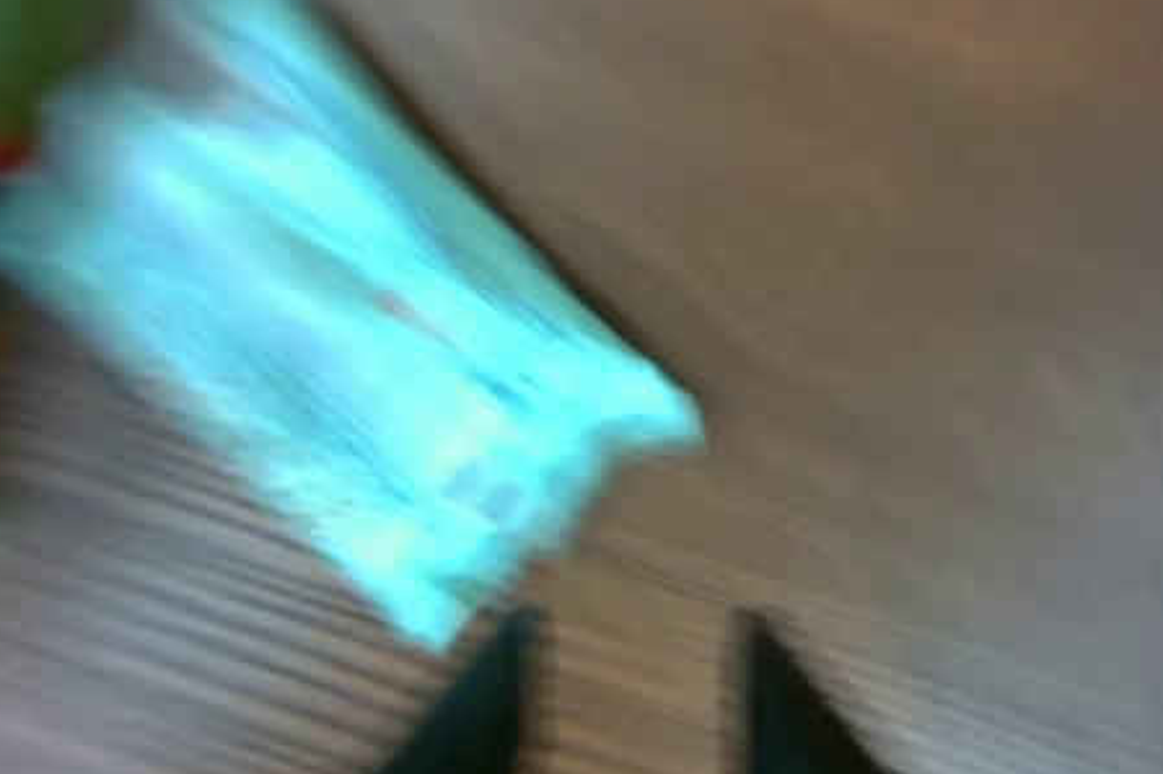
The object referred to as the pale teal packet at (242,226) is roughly 0.154 m long.
